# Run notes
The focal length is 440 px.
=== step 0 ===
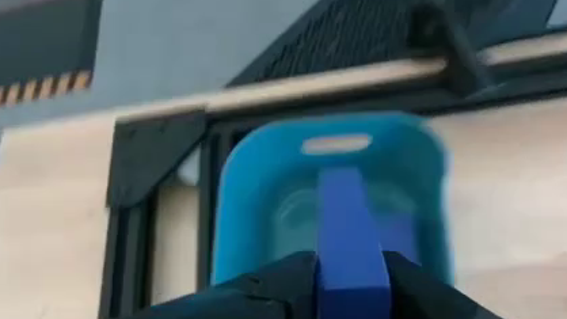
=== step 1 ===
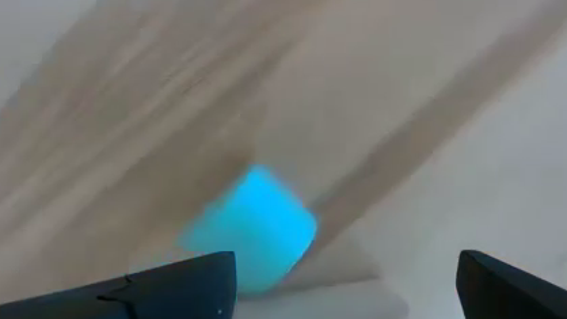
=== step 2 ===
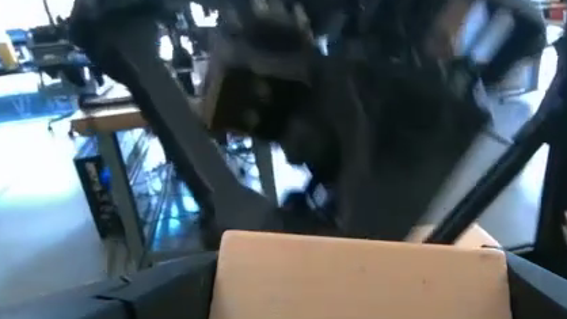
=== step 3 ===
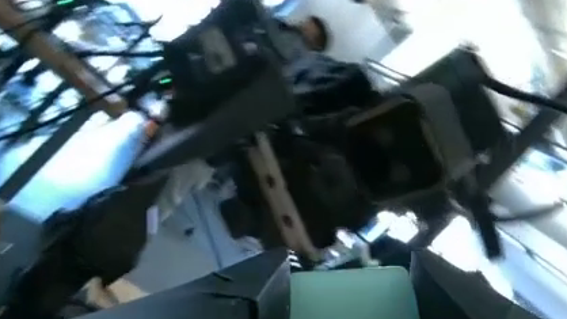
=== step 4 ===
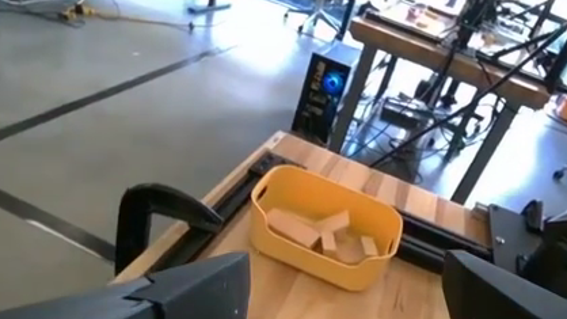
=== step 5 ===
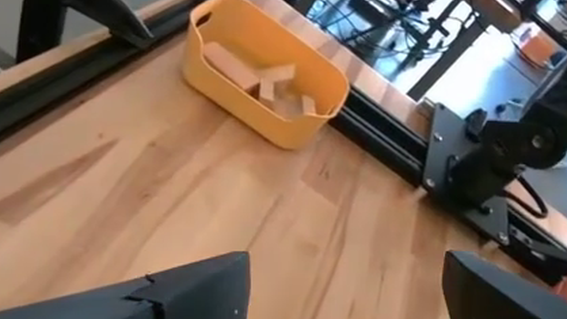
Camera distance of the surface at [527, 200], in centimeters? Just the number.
63.0

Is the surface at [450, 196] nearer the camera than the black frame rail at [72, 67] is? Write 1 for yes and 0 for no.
0

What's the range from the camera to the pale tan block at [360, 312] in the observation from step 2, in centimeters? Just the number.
8.7

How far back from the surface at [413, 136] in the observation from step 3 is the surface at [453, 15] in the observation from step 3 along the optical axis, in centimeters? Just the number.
377.4

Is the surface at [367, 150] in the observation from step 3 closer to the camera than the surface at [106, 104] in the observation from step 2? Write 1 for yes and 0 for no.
1

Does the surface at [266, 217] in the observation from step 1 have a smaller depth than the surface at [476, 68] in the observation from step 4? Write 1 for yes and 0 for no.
1

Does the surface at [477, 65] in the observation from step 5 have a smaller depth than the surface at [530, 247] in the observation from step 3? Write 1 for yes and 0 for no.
1

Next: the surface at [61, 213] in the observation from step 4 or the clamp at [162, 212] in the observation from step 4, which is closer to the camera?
clamp at [162, 212] in the observation from step 4

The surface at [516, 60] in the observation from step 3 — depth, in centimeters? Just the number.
352.3

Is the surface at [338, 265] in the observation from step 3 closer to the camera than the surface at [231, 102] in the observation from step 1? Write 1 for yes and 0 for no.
0

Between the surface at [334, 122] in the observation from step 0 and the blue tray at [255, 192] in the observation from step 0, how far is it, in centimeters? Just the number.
5.5

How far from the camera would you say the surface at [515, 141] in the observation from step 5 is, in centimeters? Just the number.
44.7

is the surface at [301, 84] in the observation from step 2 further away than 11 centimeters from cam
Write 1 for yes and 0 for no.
1

